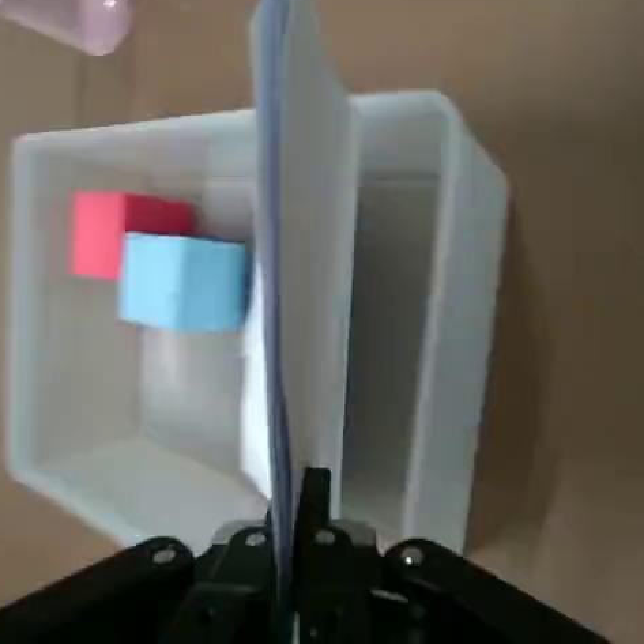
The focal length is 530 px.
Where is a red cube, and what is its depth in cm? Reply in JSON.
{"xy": [104, 215], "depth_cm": 37.4}
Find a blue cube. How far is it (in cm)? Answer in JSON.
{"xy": [183, 283], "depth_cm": 33.4}
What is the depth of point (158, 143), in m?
0.317
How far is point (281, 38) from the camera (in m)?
0.103
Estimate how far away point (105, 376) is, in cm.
43.5
